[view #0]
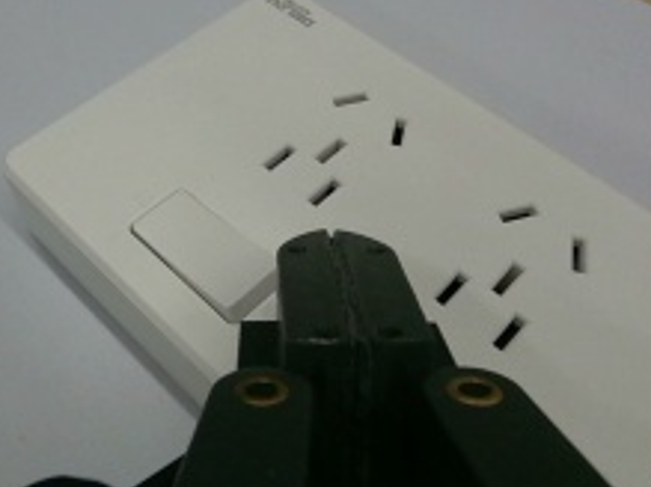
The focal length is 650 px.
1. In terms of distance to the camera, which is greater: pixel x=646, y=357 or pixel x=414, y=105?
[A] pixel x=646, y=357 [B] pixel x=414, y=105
[B]
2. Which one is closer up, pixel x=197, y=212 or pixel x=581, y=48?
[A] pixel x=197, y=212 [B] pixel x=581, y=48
[A]
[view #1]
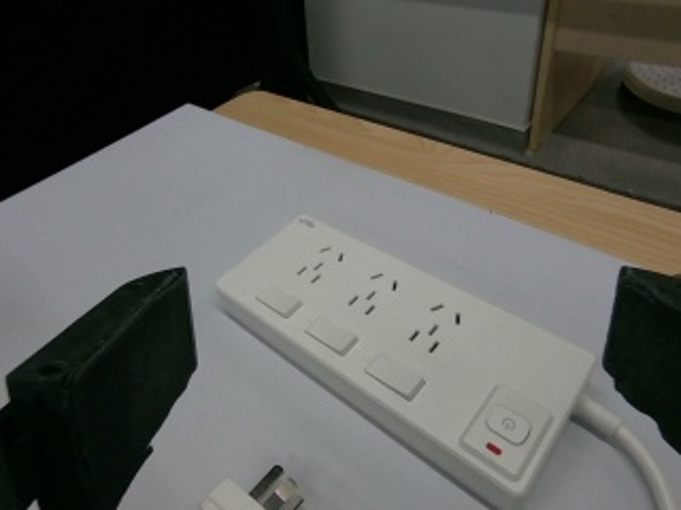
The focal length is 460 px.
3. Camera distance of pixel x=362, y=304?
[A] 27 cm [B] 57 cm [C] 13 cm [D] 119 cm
[A]
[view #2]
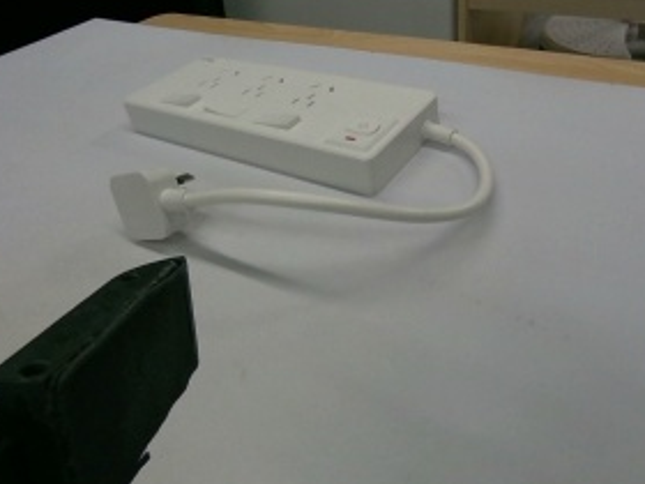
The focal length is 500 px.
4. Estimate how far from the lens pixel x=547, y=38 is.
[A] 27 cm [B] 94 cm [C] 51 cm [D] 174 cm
[D]
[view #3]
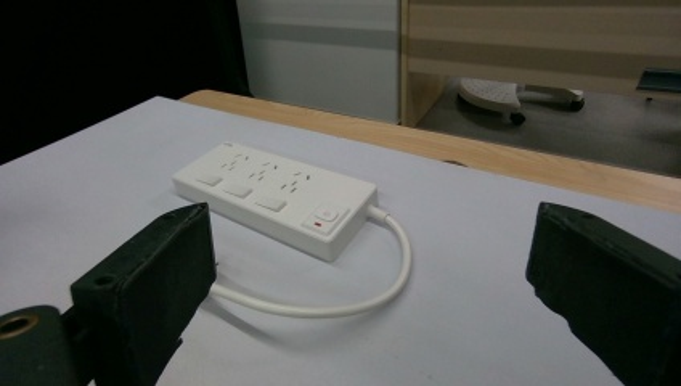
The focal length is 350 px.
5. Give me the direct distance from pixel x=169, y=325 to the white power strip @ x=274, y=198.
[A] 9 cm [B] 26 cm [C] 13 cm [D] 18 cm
[B]
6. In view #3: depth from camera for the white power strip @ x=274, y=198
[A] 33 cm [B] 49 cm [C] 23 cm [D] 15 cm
[A]
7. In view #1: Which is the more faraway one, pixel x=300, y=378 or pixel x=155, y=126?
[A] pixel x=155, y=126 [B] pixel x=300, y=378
[A]
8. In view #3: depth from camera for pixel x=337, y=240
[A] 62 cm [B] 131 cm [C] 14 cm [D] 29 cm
[D]
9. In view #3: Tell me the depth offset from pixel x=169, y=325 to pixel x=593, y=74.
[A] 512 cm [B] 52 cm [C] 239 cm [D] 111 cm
[D]
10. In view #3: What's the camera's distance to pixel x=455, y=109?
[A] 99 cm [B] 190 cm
[B]
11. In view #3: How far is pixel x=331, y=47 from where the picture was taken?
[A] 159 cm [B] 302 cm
[A]
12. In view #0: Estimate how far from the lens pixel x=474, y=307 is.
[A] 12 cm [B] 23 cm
[A]
